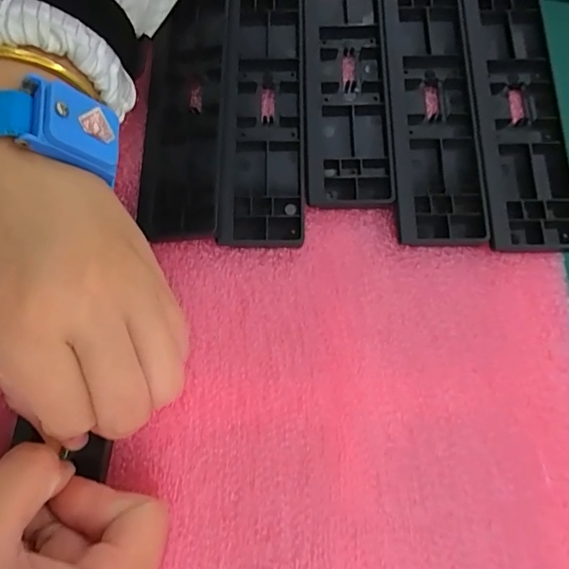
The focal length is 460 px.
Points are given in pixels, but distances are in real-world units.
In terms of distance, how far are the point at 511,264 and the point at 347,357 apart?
3.61 inches

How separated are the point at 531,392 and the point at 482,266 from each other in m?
0.061

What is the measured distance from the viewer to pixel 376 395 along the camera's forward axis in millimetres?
207

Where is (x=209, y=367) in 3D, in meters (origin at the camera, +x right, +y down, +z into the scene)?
(-0.034, 0.038, 0.210)

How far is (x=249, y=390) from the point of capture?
20.7cm

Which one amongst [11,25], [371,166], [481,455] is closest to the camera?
[11,25]

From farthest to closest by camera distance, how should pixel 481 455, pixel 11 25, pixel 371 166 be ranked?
pixel 371 166 → pixel 481 455 → pixel 11 25

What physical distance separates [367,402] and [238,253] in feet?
0.303

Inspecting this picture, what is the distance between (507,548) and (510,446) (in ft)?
0.133

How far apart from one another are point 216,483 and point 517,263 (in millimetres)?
173

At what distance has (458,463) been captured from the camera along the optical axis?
20.1cm

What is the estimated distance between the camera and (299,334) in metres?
0.214

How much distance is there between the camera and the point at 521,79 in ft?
0.816

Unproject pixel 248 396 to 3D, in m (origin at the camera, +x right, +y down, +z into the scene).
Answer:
(-0.017, 0.051, 0.206)

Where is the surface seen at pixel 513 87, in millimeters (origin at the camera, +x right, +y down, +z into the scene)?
(120, -104, 250)

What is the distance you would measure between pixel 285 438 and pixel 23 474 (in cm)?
10.2

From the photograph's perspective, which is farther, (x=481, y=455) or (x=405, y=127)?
(x=405, y=127)

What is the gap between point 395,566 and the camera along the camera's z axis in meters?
0.190

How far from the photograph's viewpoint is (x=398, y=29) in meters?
0.262

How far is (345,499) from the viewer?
0.196 m

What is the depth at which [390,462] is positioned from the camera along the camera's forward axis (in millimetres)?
200

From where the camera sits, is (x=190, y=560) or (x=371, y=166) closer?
(x=190, y=560)

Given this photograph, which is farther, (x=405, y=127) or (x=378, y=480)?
(x=405, y=127)
